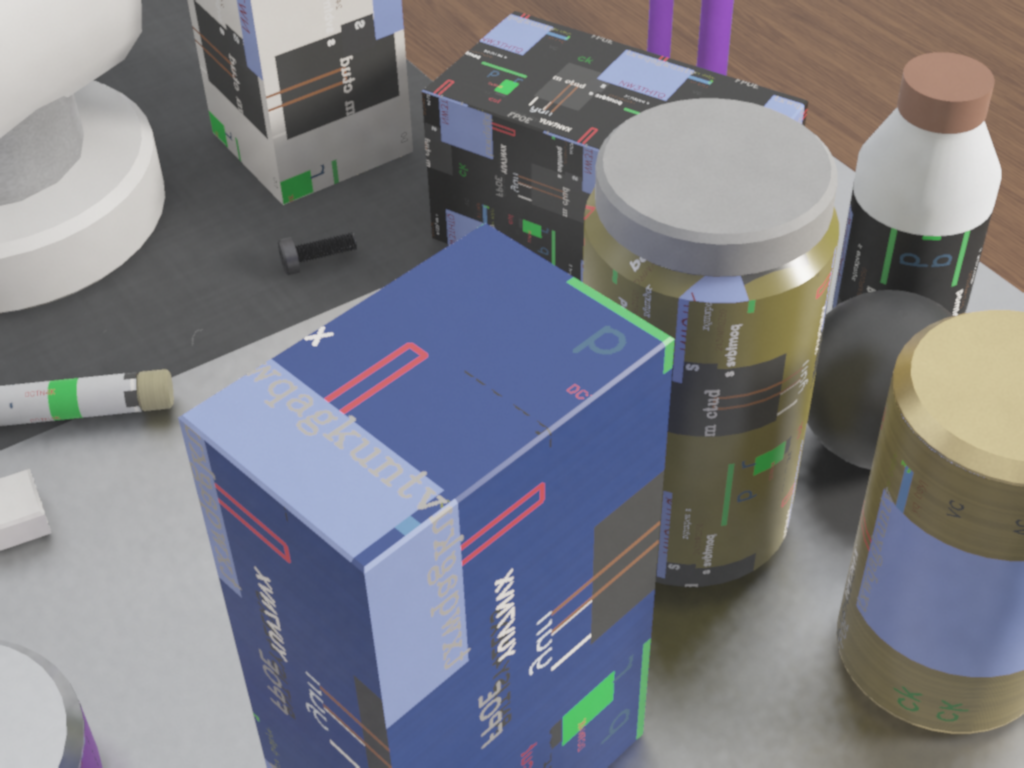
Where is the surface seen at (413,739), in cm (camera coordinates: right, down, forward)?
(-2.3, 8.3, 34.7)

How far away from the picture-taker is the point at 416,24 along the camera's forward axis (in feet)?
6.354

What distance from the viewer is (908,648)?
43.5 cm

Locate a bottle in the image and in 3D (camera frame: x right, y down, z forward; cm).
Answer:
(924, 188), at (14.1, -6.7, 50.8)

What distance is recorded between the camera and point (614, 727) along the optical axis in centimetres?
43.9

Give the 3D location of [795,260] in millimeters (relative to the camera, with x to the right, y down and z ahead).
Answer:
(78, -34, 410)

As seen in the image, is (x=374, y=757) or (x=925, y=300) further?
(x=925, y=300)

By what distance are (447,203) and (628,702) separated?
0.830 ft

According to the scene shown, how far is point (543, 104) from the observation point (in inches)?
22.57

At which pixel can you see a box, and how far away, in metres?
(445, 521), 0.308 metres

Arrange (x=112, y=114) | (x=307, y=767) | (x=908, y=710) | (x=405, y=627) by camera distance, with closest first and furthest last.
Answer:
(x=405, y=627) → (x=307, y=767) → (x=908, y=710) → (x=112, y=114)

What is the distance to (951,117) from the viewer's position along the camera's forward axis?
495mm

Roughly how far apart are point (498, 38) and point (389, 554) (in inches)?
14.01

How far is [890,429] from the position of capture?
1.323 feet

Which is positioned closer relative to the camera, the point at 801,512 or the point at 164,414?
the point at 801,512

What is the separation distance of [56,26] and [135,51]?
0.611 ft

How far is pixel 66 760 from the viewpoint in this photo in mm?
419

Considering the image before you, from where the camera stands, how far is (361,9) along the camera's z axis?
24.27 inches

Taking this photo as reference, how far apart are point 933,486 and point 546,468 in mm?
121
